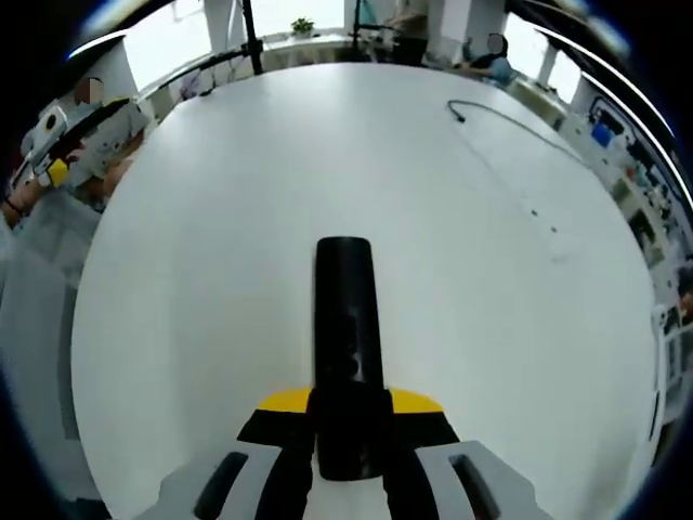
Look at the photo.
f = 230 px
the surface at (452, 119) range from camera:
279 mm
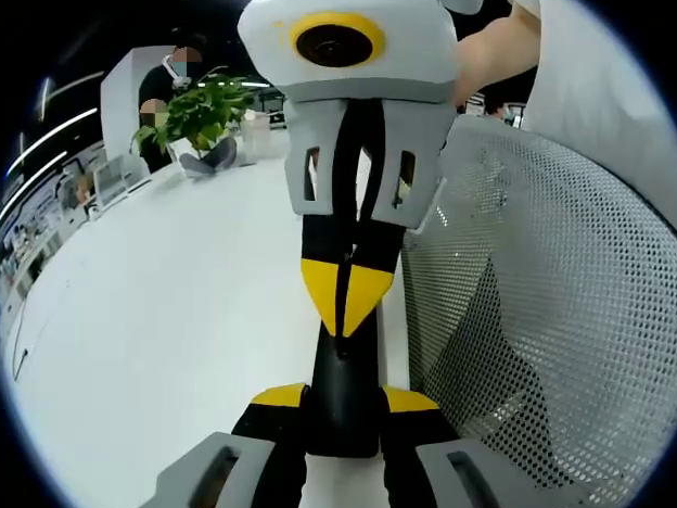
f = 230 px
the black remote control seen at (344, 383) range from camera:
105 mm
